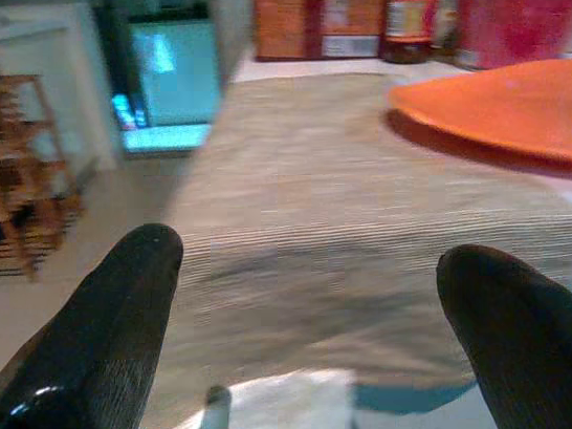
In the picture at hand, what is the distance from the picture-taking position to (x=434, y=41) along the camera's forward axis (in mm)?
525

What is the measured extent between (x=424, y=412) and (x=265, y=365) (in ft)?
0.436

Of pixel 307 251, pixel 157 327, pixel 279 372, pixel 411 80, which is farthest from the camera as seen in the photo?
pixel 411 80

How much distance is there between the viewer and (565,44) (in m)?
0.436

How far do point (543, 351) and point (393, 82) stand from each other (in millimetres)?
393

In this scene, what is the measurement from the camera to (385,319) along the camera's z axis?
7.61 inches

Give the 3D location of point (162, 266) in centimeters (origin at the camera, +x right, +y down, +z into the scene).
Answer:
(-2.6, 1.1, 8.8)

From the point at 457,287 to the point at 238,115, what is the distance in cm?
27.2

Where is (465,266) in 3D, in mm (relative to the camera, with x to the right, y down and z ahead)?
(39, 12, 93)

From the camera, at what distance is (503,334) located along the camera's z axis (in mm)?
78

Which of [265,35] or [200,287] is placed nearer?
[200,287]

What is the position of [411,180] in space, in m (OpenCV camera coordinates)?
(0.062, -0.017, 0.212)

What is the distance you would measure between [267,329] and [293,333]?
12 mm

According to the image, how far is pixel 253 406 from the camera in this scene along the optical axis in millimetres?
207

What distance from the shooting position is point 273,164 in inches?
9.58

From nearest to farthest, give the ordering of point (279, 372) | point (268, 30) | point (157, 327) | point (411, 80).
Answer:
point (157, 327) < point (279, 372) < point (411, 80) < point (268, 30)

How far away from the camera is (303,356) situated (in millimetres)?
203

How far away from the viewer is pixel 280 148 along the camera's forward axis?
0.266 metres

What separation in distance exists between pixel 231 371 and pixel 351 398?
6.3 cm

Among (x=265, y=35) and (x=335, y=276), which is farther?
(x=265, y=35)

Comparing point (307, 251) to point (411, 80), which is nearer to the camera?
point (307, 251)

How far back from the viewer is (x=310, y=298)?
0.608 feet

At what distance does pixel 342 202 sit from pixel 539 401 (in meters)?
0.133
